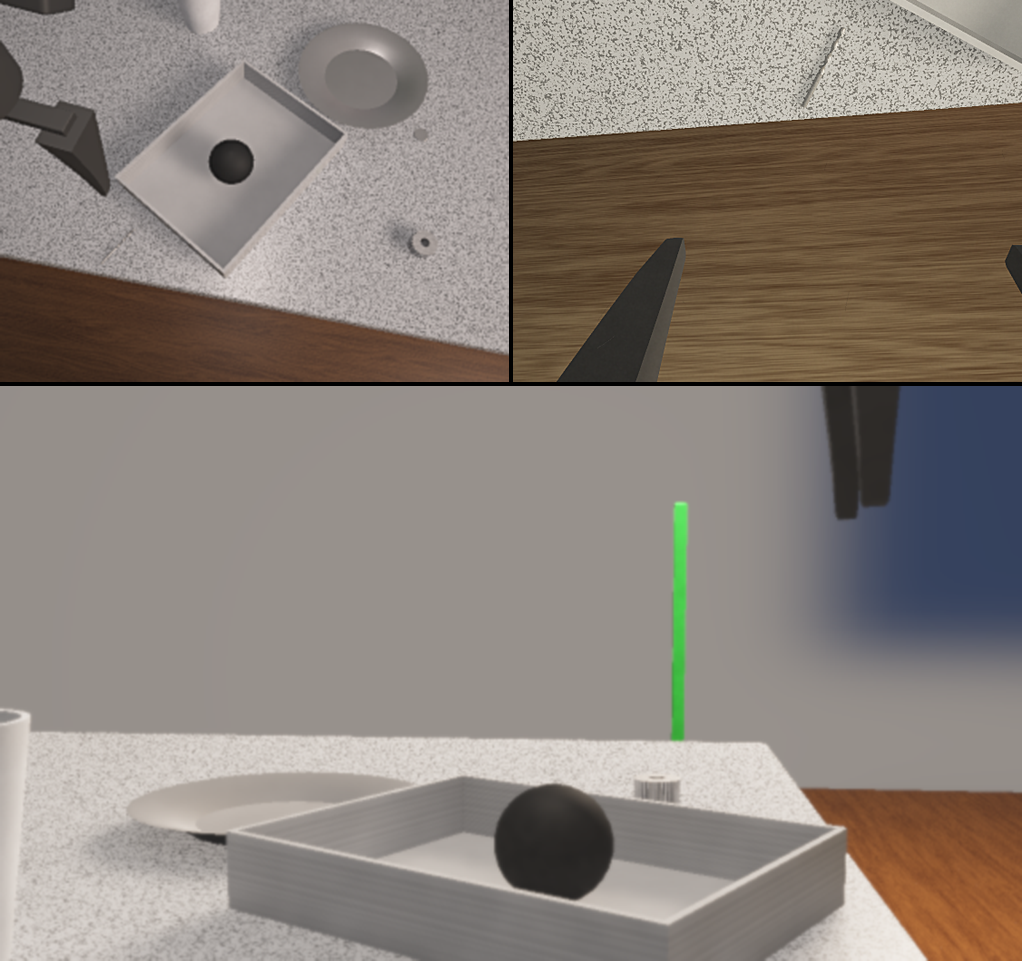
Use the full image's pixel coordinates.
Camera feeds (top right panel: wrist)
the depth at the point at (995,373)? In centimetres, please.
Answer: Maybe 48.9 centimetres.
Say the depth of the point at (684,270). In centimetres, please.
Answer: Depth: 67.3 centimetres.
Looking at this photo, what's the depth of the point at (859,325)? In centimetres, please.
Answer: The camera is 55.9 centimetres from the point at (859,325).
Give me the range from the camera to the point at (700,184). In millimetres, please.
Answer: The point at (700,184) sits about 868 millimetres away.
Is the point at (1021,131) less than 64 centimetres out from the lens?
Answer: No.
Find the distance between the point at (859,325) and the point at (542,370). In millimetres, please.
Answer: My estimate is 417 millimetres.
